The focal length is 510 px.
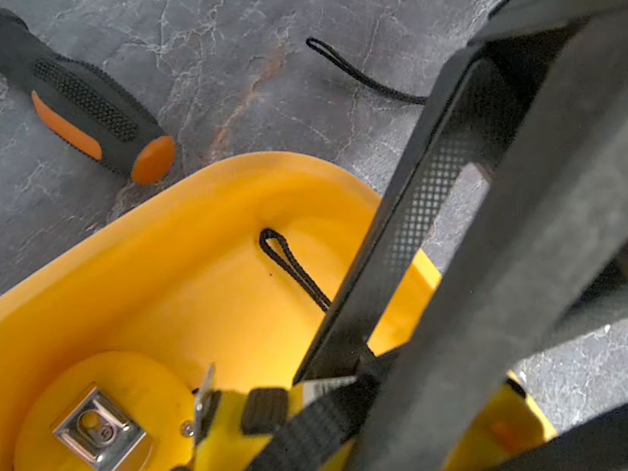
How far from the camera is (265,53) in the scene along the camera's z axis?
26.2 centimetres

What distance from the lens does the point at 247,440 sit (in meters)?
0.086

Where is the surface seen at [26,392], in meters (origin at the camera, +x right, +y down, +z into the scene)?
(-0.095, 0.049, 0.189)

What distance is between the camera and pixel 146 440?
0.189m

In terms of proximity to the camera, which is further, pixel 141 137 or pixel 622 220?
pixel 141 137

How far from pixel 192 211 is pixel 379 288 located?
0.087 m

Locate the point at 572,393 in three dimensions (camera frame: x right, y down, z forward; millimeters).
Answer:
(123, 69, 233)

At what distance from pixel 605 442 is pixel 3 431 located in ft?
0.609

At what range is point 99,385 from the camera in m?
0.195

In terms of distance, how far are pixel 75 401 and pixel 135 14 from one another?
17.0 cm

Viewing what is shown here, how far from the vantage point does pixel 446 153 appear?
0.329 ft

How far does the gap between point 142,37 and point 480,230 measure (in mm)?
237

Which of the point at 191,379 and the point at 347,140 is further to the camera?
the point at 347,140

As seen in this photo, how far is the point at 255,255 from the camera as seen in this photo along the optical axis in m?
0.233

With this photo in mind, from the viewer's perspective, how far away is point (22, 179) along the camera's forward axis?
23.6 centimetres

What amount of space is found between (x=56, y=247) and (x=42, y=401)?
2.50 inches

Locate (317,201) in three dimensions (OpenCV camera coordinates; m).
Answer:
(0.003, -0.013, 0.197)

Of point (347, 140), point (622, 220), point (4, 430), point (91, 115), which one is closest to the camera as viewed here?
point (622, 220)

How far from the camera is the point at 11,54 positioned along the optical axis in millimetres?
226

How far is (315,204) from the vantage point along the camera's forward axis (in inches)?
7.88

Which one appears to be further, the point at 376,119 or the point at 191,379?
the point at 376,119

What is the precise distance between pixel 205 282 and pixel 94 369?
51 millimetres

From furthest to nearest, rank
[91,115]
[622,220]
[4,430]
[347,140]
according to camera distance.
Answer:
[347,140] → [91,115] → [4,430] → [622,220]
